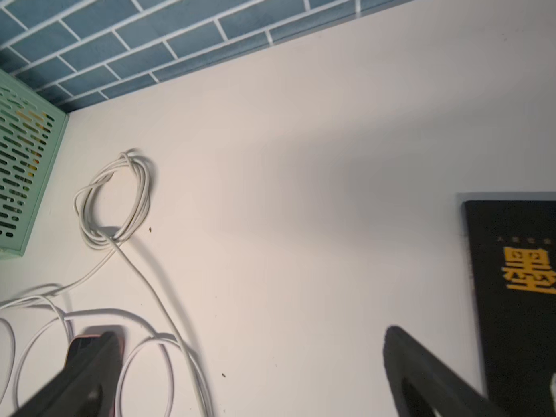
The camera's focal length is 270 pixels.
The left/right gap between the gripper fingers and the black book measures 20.0 cm to the right.
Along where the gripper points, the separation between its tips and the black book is 7.2 cm.
